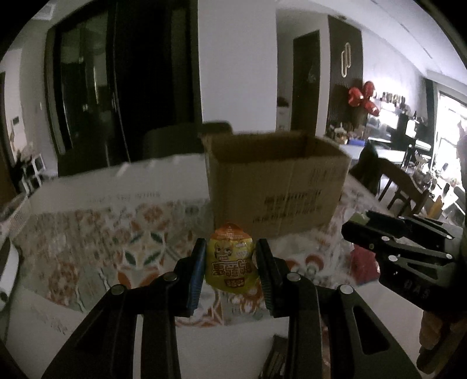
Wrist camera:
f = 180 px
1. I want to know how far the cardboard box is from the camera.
around 237 mm
